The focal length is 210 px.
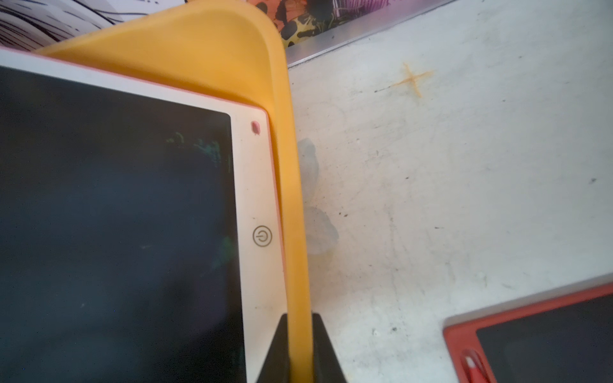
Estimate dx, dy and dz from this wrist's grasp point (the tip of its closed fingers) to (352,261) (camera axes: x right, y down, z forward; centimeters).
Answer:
(3.4, -1.3, 4.7)

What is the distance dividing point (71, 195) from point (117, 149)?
0.089ft

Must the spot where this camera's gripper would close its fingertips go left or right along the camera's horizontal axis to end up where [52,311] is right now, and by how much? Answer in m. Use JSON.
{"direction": "left", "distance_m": 0.102}

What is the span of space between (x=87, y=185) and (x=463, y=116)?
0.742 feet

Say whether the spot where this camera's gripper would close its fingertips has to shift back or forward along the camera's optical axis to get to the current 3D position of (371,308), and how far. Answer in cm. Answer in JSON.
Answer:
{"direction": "forward", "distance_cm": 3.9}

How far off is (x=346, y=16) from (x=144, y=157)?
215 mm

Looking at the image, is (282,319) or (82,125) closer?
(282,319)

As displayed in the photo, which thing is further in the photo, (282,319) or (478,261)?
(478,261)

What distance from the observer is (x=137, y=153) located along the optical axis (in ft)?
0.369

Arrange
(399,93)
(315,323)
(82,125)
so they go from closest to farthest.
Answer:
(315,323) → (82,125) → (399,93)

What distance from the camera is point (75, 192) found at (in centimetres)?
9.7

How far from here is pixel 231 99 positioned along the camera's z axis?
16.4 centimetres

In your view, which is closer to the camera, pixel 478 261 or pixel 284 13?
pixel 478 261

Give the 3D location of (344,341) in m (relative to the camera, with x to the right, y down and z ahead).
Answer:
(0.027, 0.081, 0.132)

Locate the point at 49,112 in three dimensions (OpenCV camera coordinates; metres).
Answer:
(-0.120, -0.039, 0.103)

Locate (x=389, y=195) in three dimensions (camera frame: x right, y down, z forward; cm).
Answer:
(6.1, -0.3, 14.8)

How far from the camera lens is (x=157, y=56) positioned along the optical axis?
13.7 cm

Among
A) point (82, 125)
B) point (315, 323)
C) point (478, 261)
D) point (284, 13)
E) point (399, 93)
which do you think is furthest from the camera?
point (284, 13)

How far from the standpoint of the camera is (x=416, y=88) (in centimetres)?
16.3

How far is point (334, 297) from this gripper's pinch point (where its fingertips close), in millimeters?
49

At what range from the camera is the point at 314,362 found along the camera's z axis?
6.7 cm

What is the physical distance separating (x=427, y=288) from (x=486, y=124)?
0.113m

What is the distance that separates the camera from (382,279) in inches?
5.37

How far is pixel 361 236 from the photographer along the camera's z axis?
145 mm

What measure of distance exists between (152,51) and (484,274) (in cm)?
24.0

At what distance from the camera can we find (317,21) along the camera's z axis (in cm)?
20.7
